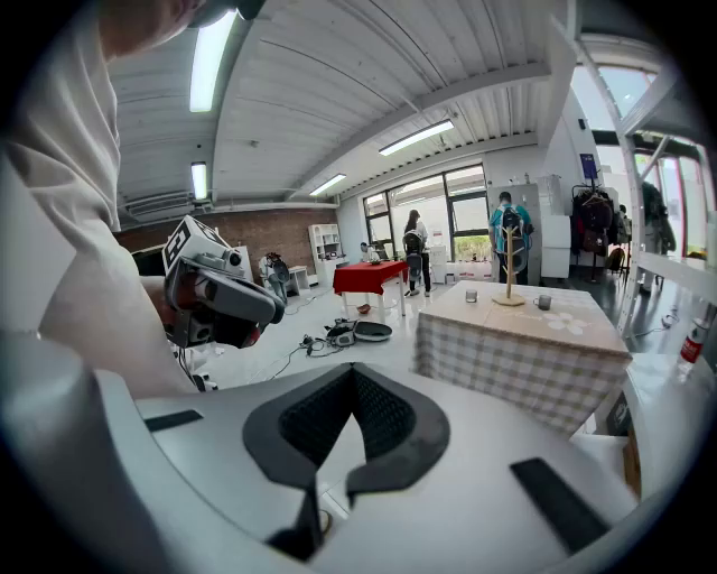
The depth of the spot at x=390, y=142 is two hundred fifty-seven centimetres.
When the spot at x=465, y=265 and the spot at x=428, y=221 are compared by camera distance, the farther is the spot at x=428, y=221.
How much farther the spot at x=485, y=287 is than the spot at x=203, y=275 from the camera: seventy-three centimetres.
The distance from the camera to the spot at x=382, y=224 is four hundred ninety-one centimetres.
